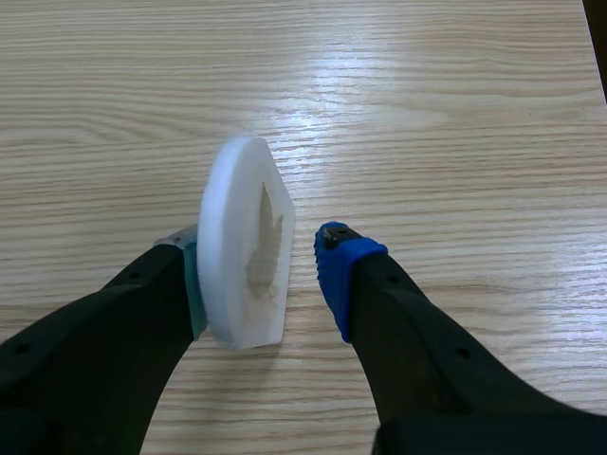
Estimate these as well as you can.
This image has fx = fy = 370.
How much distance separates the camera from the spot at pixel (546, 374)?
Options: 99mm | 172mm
172mm
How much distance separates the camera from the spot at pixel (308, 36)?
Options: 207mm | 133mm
207mm
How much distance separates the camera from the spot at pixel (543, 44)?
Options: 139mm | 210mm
210mm
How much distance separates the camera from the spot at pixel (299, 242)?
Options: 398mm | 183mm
183mm
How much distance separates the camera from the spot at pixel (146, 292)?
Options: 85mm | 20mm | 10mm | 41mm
85mm
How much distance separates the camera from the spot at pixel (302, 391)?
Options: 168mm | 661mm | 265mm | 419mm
168mm
